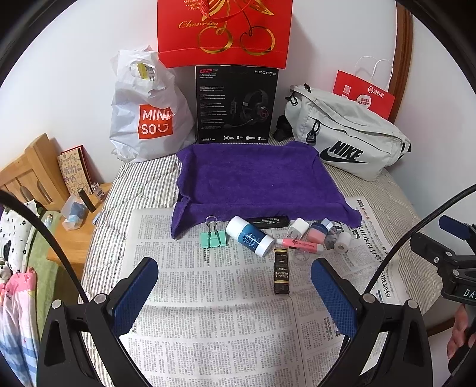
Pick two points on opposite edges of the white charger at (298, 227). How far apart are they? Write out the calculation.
Physical span ≈ 4.0 cm
Opposite edges: (290, 238), (305, 220)
Apparent span = √((305 − 290)² + (238 − 220)²) = 23 px
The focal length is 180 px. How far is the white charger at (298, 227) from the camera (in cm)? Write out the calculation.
Distance = focal length × physical span ÷ apparent span = 180 × 4.0 ÷ 23 = 31.3 cm
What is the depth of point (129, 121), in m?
0.357
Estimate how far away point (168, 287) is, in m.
0.244
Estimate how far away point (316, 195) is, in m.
0.384
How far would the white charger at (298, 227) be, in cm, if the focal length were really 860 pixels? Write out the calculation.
Distance = focal length × physical span ÷ apparent span = 860 × 4.0 ÷ 23 = 149.6 cm
